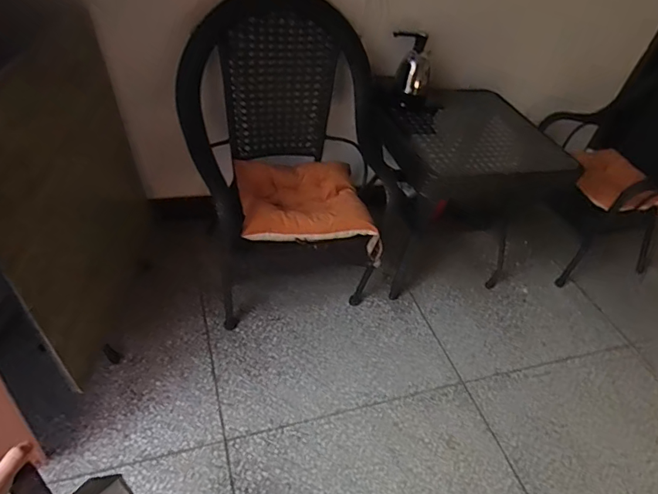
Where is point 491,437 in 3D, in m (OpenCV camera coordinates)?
(0.526, 0.617, 1.518)

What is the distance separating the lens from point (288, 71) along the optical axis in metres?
1.65

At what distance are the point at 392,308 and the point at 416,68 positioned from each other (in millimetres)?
900

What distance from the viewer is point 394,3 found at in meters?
1.62

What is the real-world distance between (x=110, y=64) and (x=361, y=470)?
149.3 centimetres

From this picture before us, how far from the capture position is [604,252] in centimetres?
204.4

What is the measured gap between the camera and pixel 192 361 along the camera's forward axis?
1.56 metres

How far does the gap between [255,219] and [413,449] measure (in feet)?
2.81

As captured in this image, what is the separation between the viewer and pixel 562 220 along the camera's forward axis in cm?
203.2

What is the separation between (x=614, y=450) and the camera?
155.8 centimetres

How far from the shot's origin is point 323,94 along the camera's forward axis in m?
1.74

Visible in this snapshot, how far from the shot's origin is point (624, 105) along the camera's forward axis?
7.771 feet

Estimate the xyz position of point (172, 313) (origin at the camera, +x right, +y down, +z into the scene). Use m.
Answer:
(-0.561, 0.238, 1.679)

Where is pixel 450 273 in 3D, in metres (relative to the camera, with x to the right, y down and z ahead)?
(0.532, 0.114, 2.055)

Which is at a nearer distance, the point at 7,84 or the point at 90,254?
the point at 7,84

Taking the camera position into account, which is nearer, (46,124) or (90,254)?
(46,124)

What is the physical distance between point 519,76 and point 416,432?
1444 millimetres

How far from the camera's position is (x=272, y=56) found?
1593mm

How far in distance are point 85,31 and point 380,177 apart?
1099mm

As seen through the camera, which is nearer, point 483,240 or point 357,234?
point 357,234

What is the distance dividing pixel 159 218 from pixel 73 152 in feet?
1.70

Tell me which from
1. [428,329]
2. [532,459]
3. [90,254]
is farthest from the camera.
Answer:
[428,329]

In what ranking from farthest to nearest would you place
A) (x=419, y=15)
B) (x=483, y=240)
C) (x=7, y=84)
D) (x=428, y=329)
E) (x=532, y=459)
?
(x=483, y=240), (x=428, y=329), (x=419, y=15), (x=532, y=459), (x=7, y=84)
